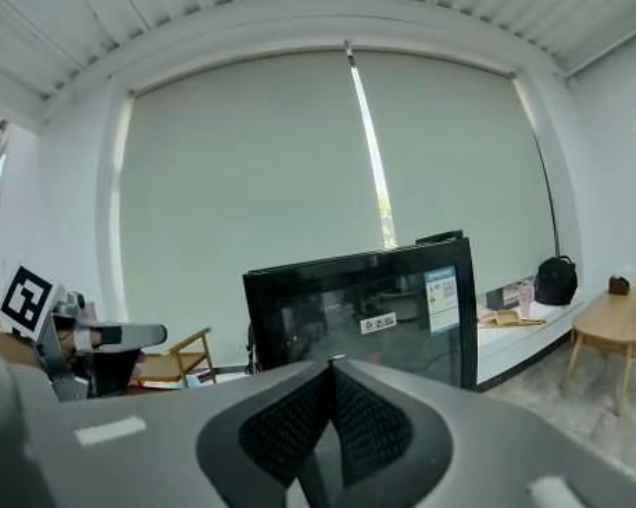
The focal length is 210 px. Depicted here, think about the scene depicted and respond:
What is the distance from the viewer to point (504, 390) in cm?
111.3

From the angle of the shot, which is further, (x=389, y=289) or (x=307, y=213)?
(x=307, y=213)

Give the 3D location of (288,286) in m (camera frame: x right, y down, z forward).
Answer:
(-0.048, 0.052, 0.333)

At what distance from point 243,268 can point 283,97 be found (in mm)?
1220

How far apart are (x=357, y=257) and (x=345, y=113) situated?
138.2 centimetres

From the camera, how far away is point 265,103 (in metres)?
1.305

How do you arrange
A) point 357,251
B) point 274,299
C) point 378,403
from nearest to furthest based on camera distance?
1. point 378,403
2. point 274,299
3. point 357,251

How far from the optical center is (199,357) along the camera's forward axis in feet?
3.583

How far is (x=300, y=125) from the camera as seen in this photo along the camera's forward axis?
1296 millimetres

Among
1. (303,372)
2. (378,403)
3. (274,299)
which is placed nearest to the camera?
(378,403)

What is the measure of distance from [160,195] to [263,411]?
1725mm

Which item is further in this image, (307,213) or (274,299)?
(307,213)

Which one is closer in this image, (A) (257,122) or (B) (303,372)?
(B) (303,372)

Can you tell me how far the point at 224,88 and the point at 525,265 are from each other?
2.930 meters

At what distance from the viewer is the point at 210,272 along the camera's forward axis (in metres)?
1.280

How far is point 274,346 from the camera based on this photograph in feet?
1.075

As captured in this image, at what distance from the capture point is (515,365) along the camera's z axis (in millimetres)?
1189

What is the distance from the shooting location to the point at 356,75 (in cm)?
132.4

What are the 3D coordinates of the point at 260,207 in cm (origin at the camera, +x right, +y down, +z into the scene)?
(-35.9, -28.9, 127.9)

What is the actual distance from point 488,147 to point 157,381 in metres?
2.788

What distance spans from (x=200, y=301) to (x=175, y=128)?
4.271 ft

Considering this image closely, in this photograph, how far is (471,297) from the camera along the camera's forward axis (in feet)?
1.217

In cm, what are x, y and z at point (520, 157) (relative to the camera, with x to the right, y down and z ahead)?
(188.3, -94.1, 138.1)
